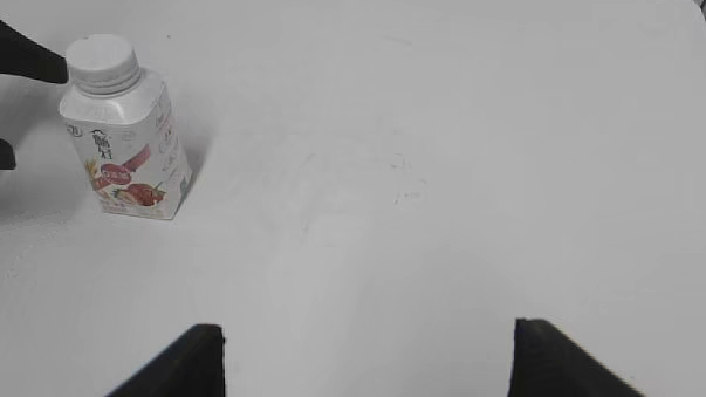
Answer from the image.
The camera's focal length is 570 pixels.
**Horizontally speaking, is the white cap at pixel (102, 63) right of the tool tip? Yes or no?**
no

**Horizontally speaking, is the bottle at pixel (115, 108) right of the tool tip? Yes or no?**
no

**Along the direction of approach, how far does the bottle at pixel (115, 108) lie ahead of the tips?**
The forward offset of the bottle at pixel (115, 108) from the gripper's fingertips along the approach axis is 266 millimeters.

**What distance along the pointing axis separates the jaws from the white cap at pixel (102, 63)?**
Ignoring sideways offset, the white cap at pixel (102, 63) is ahead of the fingertips along the gripper's pointing direction by 265 millimeters.

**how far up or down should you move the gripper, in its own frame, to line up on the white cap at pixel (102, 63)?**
The gripper's vertical error to the white cap at pixel (102, 63), expressed in its own frame, is 28 millimeters up.

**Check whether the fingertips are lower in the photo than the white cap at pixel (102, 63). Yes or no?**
Yes.

